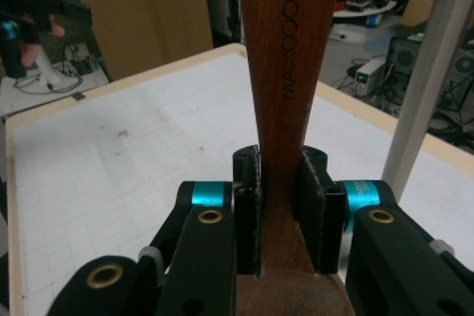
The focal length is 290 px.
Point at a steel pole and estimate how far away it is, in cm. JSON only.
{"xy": [425, 100], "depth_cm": 17.0}
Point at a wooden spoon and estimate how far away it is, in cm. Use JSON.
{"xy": [285, 100], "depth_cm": 7.6}
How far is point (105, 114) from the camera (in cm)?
56.2
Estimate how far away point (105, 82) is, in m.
1.958
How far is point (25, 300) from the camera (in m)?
0.294
